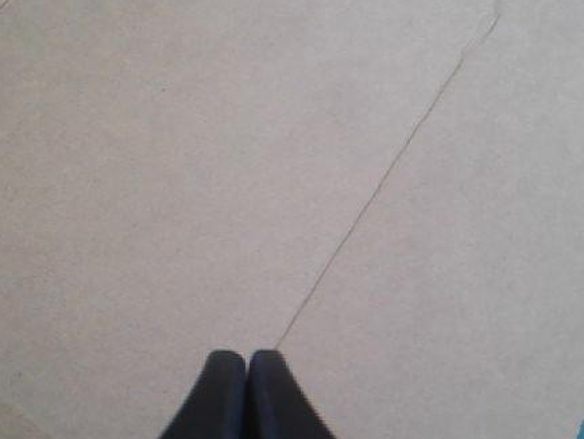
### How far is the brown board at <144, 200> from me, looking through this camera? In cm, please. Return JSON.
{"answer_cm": 26.2}

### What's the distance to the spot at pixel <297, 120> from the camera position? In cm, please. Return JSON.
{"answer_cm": 28.0}

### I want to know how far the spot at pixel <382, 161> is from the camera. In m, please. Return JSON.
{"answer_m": 0.273}

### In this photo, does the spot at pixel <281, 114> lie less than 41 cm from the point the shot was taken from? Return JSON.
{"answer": true}

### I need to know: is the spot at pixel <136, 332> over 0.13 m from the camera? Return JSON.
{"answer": true}

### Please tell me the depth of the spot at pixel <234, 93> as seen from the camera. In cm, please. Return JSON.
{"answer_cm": 28.5}

